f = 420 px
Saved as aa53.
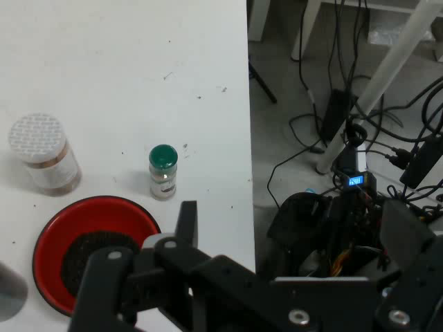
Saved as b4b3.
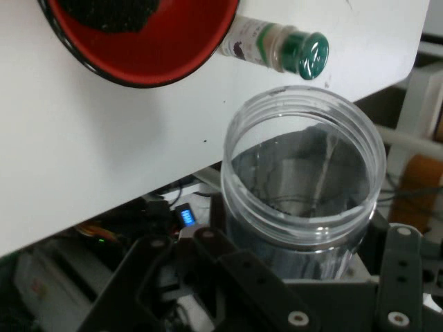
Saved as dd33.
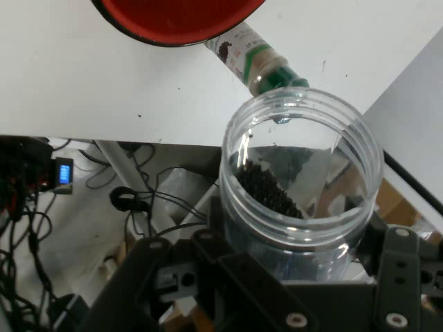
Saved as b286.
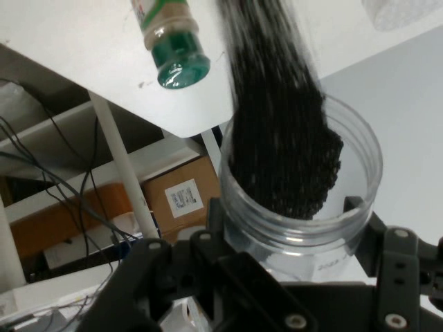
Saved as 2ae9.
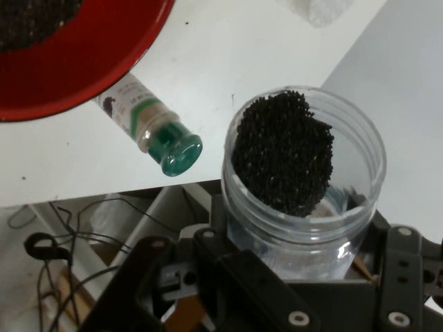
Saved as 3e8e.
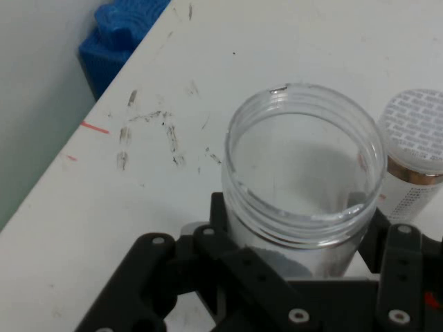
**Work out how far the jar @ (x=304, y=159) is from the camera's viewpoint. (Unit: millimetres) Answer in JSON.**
{"estimate_mm": 188}

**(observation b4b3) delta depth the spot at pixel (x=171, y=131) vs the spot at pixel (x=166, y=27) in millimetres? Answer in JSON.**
{"estimate_mm": 74}

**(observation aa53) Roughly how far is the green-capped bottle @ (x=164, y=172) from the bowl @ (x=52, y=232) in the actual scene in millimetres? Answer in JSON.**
{"estimate_mm": 156}

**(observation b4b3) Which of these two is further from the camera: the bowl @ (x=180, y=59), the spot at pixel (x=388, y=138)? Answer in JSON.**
{"estimate": "spot at pixel (x=388, y=138)"}

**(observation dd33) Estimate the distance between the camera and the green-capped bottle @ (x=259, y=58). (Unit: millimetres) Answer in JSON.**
{"estimate_mm": 322}

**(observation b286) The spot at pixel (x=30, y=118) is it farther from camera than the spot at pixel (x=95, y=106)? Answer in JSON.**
{"estimate": true}

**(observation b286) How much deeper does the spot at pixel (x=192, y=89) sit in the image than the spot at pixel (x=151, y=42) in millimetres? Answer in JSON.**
{"estimate_mm": 295}

